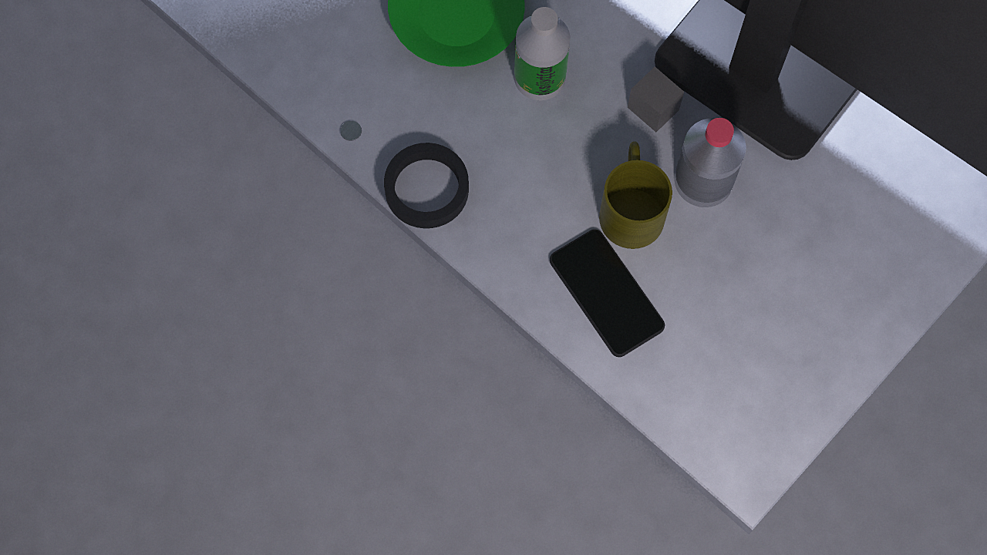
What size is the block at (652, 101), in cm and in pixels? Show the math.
Real span ~ 5.7 cm
Endpoints: (639, 117), (671, 81)
Span in the image = sqrt((671 - 639)**2 + (117 - 81)**2) = 48 px
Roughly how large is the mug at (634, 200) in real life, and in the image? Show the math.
Real span ~ 10.3 cm
Endpoints: (622, 247), (646, 161)
Span in the image = sqrt((646 - 622)**2 + (247 - 161)**2) = 89 px
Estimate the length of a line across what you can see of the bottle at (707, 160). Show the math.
Real span ~ 6.8 cm
Endpoints: (681, 151), (738, 172)
Span in the image = sqrt((738 - 681)**2 + (172 - 151)**2) = 61 px
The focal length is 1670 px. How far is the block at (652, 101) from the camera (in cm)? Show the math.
Distance from the camera = focal length * real span / span in the image = 1670 * 5.7 / 48 = 198.3 cm
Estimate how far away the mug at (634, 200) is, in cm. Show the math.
Distance from the camera = focal length * real span / span in the image = 1670 * 10.3 / 89 = 193.3 cm
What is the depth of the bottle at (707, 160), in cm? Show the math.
Distance from the camera = focal length * real span / span in the image = 1670 * 6.8 / 61 = 186.2 cm
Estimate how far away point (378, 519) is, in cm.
250.6
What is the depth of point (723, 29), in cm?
202.9
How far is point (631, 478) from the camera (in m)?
2.530
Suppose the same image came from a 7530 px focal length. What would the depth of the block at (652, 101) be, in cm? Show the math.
Distance from the camera = focal length * real span / span in the image = 7530 * 5.7 / 48 = 894.2 cm
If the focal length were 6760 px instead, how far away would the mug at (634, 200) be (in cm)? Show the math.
Distance from the camera = focal length * real span / span in the image = 6760 * 10.3 / 89 = 782.3 cm
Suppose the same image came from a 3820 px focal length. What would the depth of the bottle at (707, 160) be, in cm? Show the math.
Distance from the camera = focal length * real span / span in the image = 3820 * 6.8 / 61 = 425.8 cm
